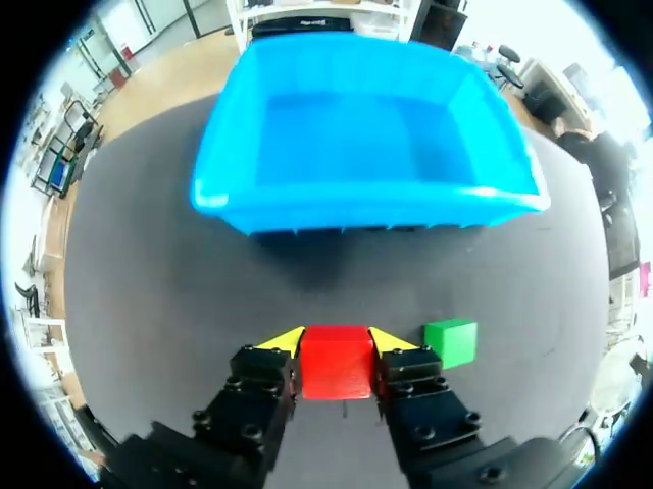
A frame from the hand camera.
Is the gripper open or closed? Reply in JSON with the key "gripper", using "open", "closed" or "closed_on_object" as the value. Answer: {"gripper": "closed_on_object"}
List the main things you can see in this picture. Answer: A black gripper with yellow tips, a red cube, a green cube and a blue plastic bin on a dark grey table, with shelves, chairs and other room clutter behind.
Straight-line distance, the spot at pixel column 293, row 305 to the red cube located at column 336, row 361, in millimetres? Answer: around 73 mm
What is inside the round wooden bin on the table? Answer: The bin on the table is rectangular plastic rather than round and wooden, and it looks empty.
As seen in the photo, which lies farther from the camera: the red cube located at column 336, row 361 or the blue box located at column 357, row 143? Answer: the blue box
Of the green cube located at column 451, row 341 and the spot at pixel column 182, row 115, which sits deeper in the scene? Answer: the spot at pixel column 182, row 115
